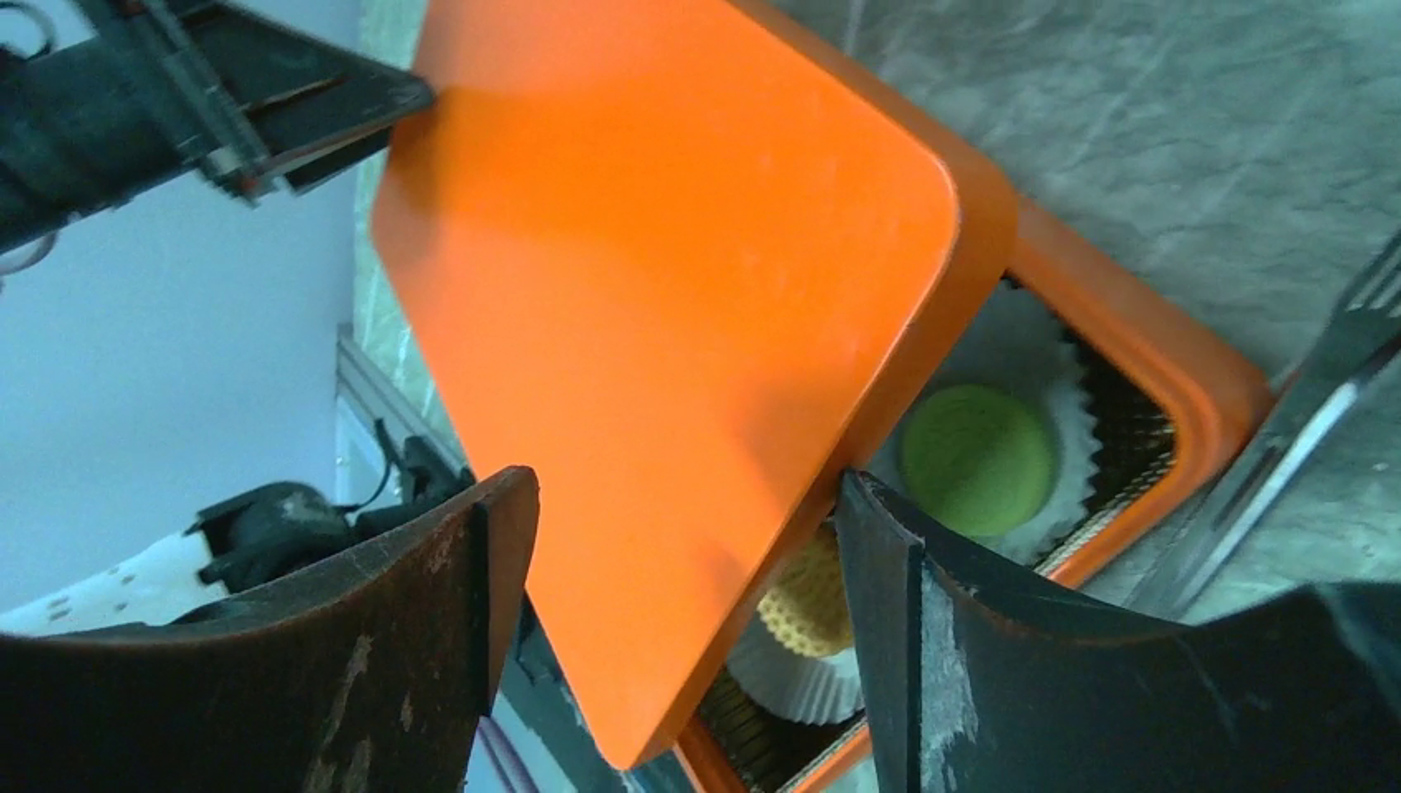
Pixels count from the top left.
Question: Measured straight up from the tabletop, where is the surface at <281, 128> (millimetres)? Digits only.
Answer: 128

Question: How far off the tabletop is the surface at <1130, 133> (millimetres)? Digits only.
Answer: 0

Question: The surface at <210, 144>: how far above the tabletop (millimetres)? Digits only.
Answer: 152

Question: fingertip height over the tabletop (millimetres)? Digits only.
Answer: 111

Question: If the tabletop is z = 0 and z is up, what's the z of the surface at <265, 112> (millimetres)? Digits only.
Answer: 133

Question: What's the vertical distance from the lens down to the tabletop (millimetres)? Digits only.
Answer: 206

